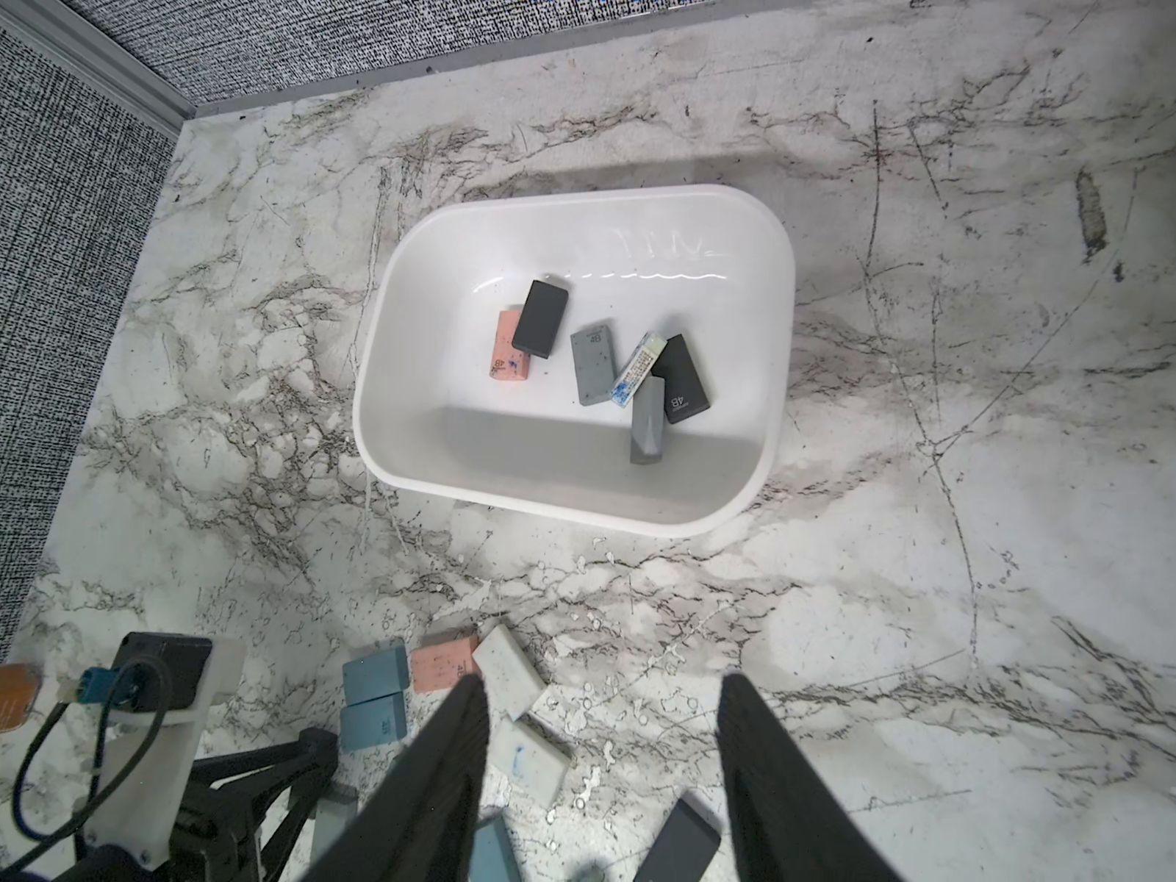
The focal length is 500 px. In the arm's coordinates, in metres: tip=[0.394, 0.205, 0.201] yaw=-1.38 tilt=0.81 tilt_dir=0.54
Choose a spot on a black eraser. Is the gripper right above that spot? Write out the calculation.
Black eraser: at (546, 301)
Spot straight below the gripper: (725, 628)
Error right in the image: about -0.100 m
Error up in the image: about 0.185 m
Image right, in the arm's axes = (cos(yaw), sin(yaw)) = (cos(-1.38), sin(-1.38)) = (0.190, -0.982)
Image up, in the arm's axes = (-sin(yaw), cos(yaw)) = (0.982, 0.190)
Move = error right * image right + error up * image up = -0.100 * (0.190, -0.982) + 0.185 * (0.982, 0.190) = (0.163, 0.133) m
Target = tip + move = (0.394, 0.205) + (0.163, 0.133) = (0.557, 0.338) m
Length of the move = sqrt(0.163^2 + 0.133^2) = 0.210 m
Lined up (within 0.02 m)? 0.210 >= 0.02, so no
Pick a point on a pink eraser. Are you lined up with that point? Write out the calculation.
Pink eraser: at (507, 362)
Spot straight below the gripper: (725, 628)
Error right in the image: about -0.132 m
Error up in the image: about 0.154 m
Image right, in the arm's axes = (cos(yaw), sin(yaw)) = (cos(-1.38), sin(-1.38)) = (0.190, -0.982)
Image up, in the arm's axes = (-sin(yaw), cos(yaw)) = (0.982, 0.190)
Move = error right * image right + error up * image up = -0.132 * (0.190, -0.982) + 0.154 * (0.982, 0.190) = (0.126, 0.159) m
Target = tip + move = (0.394, 0.205) + (0.126, 0.159) = (0.520, 0.364) m
Length of the move = sqrt(0.126^2 + 0.159^2) = 0.203 m
Lined up (within 0.02 m)? 0.203 >= 0.02, so no
